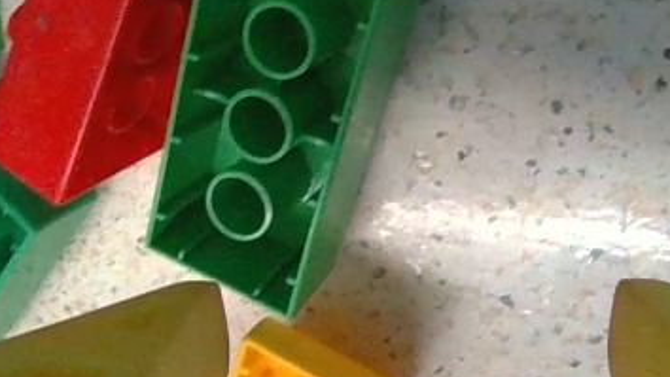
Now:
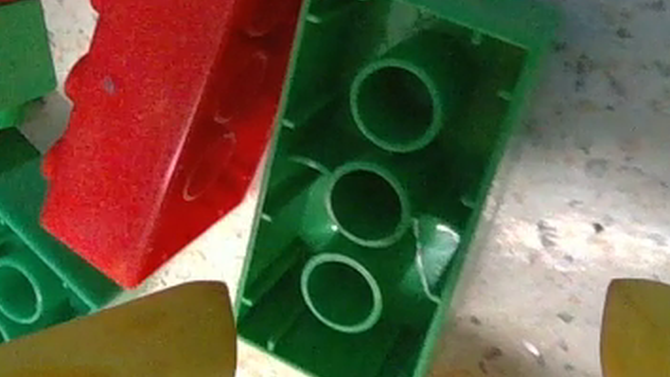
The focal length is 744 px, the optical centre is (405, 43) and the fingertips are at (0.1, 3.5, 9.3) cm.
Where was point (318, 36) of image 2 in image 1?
out of view
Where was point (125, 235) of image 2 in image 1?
[55, 157]
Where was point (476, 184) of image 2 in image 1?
[342, 102]
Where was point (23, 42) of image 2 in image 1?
out of view
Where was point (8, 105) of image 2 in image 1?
out of view
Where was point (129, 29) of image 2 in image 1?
out of view
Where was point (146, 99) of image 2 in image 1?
[71, 37]
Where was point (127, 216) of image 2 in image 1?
[57, 141]
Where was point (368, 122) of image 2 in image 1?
[256, 54]
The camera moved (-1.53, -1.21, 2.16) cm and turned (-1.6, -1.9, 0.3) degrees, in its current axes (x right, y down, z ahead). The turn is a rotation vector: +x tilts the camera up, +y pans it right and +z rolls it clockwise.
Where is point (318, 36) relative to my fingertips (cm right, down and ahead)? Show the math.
Match in image 1: out of view, so can't triangulate
Depth ≈ 10.3 cm
Right of the camera = (x − centre x) × depth ÷ focal length = (318 − 405) × 10.3 ÷ 744 = -1.2 cm
Down from the camera = (y − centre y) × depth ÷ focal length = (36 − 43) × 10.3 ÷ 744 = -0.1 cm
From the fingertips = (right, down, depth) − fingertips = (-1.2, -0.1, 10.3) − (0.1, 3.5, 9.3) = (-1.3, -3.6, 1.0) cm
Is that point where the fingertips would close? no
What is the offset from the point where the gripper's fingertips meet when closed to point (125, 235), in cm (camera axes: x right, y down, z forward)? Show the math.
Match in image 1: (55, 157)
Lens distortion: small
Without the rotation = (55, 157) rotated by (1.6, 1.9, -0.3) degrees = (86, 136)
Shift in y = 136 − 235 = -99 px
Pixels from centre = 136 − 43 = 93 px
Depth = (focal length × move down − pixels from centre × move ahead) ÷ shift = (744 × (-1.21) − 93 × 2.16) ÷ (-99) = (-900.24 − 200.88) ÷ (-99) = -1101.12 ÷ (-99) = 11.1 cm
Right of the camera = (x − centre x) × depth ÷ focal length = (125 − 405) × 11.1 ÷ 744 = -4.2 cm
Down from the camera = (y − centre y) × depth ÷ focal length = (235 − 43) × 11.1 ÷ 744 = 2.9 cm
From the fingertips = (right, down, depth) − fingertips = (-4.2, 2.9, 11.1) − (0.1, 3.5, 9.3) = (-4.3, -0.6, 1.8) cm
Is that point where the fingertips would close? no
